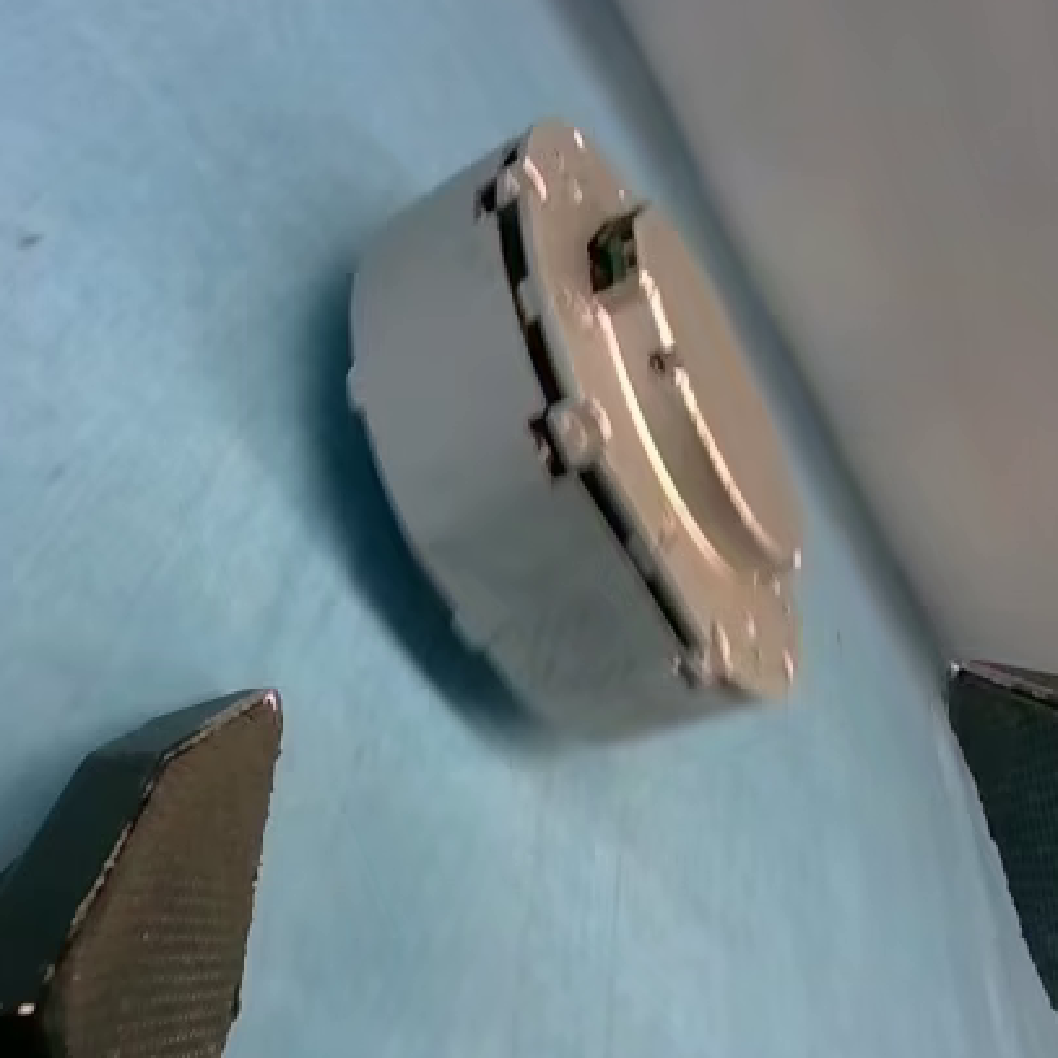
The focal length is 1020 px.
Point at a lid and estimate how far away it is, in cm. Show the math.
Pixel: (700, 461)
Endpoints: (454, 175), (700, 717)
Span in the image = √((700 − 454)² + (717 − 175)²) = 595 px
Physical span ≈ 8.6 cm
Depth = focal length × physical span ÷ span in the image = 1020 × 8.6 ÷ 595 = 14.7 cm
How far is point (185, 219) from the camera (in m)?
0.146
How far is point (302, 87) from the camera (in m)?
0.187
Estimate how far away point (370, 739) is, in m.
0.137
